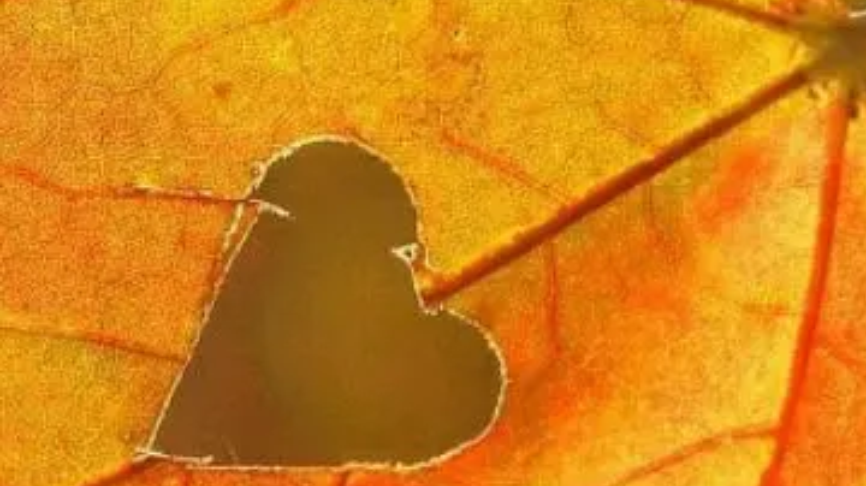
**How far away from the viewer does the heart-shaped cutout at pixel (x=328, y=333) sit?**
~14.6 cm

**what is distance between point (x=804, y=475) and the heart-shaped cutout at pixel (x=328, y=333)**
~6.7 cm

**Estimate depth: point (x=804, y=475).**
~8.1 cm

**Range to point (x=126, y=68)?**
~7.9 cm

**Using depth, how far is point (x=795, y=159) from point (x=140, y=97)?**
~1.7 cm

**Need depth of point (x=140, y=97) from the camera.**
~7.9 cm

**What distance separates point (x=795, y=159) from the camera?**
~8.1 cm

